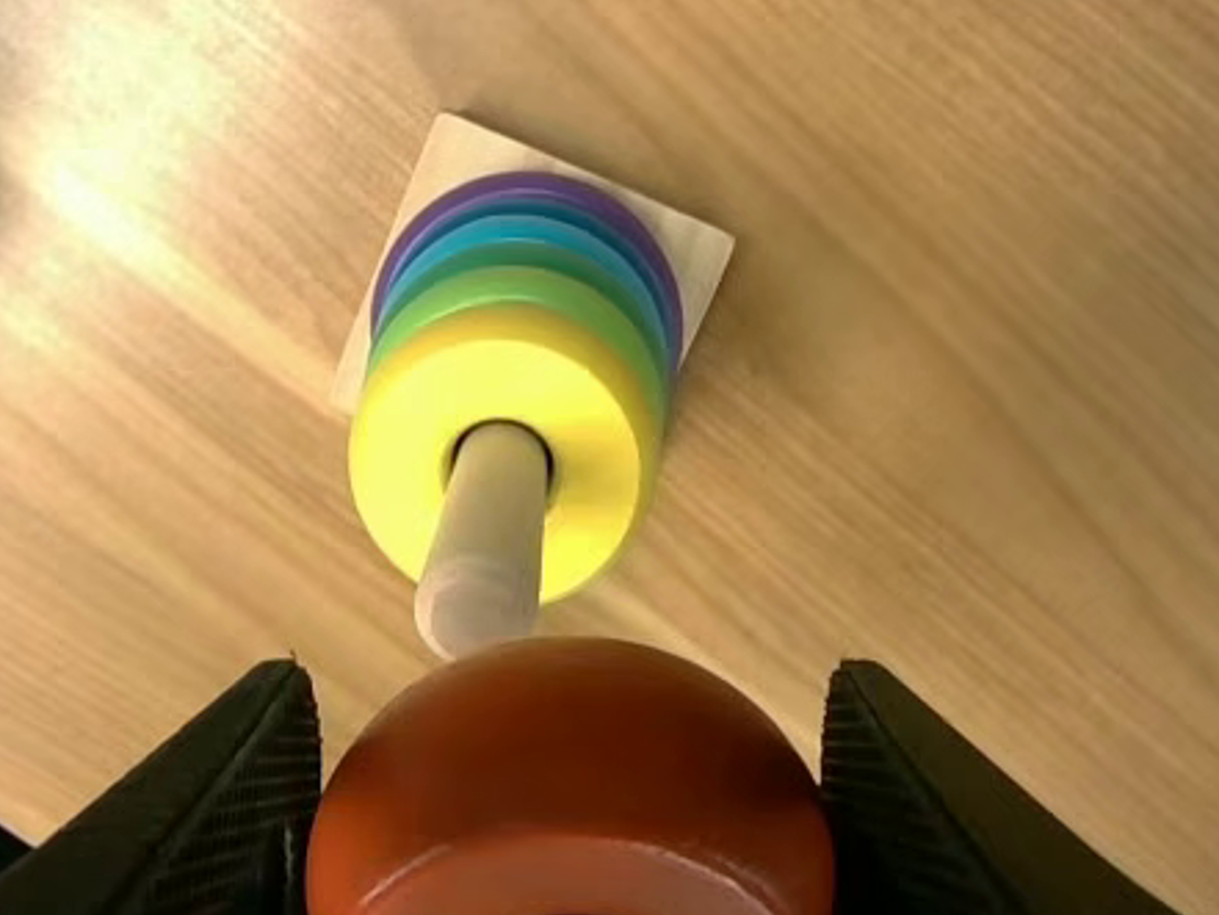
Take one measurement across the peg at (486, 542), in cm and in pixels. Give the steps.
Actual size ≈ 1.3 cm
Opposite edges: (434, 538), (539, 547)
Size in pixels = √((539 - 434)² + (547 - 538)²) = 105 px
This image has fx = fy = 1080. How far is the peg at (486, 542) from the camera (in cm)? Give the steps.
Distance from the camera = focal length · actual size / size in pixels = 1080 · 1.3 / 105 = 13.4 cm
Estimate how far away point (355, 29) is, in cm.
28.5
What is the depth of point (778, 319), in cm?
30.2
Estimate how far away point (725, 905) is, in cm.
7.4
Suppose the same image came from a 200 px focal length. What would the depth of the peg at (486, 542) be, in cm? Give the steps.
Distance from the camera = focal length · actual size / size in pixels = 200 · 1.3 / 105 = 2.5 cm
